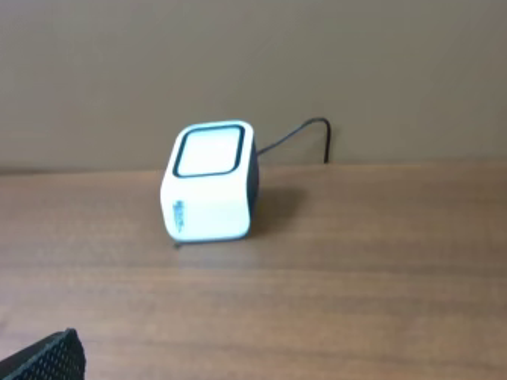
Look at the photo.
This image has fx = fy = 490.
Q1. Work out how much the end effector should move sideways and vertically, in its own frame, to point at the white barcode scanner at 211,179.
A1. 11.0 cm to the left; 13.4 cm down

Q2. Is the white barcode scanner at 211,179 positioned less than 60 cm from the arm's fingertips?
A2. yes

